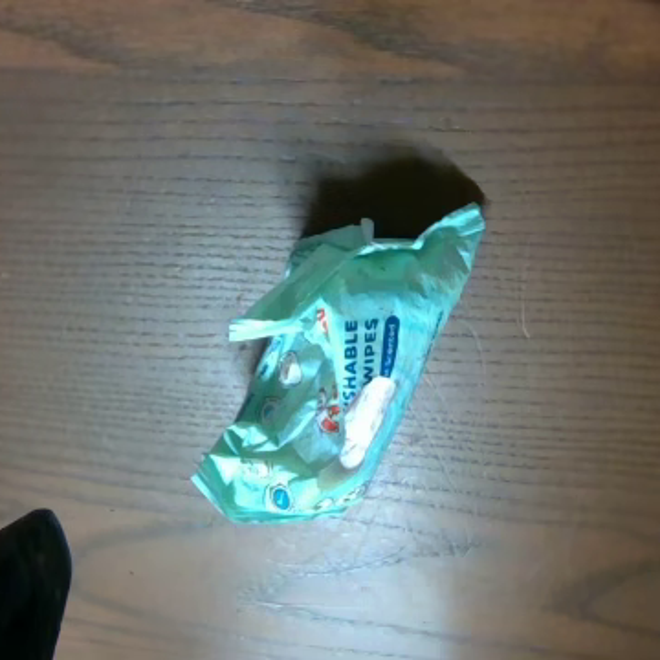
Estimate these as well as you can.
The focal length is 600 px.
distance from fingertips to the wipes pack?
=> approximately 6.9 centimetres
